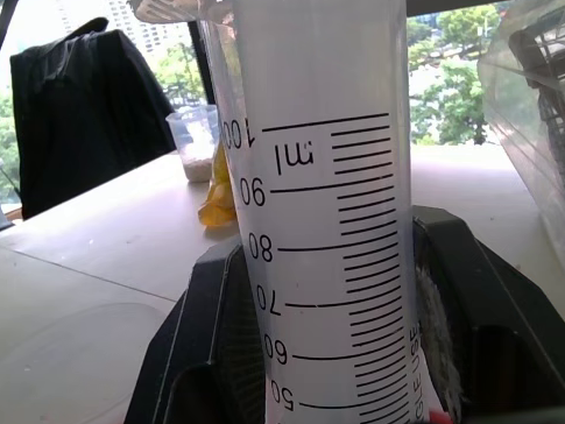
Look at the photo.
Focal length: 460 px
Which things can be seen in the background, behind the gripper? Behind the gripper are a white table, a draped black cloth-like item, a clear plastic cup, a yellow item, a clear container at the right, and trees outside.
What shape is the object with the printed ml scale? It is a long, straight cylinder.
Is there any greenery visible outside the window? Yes, there is.
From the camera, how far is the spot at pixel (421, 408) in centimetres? It's 9.0 cm away.
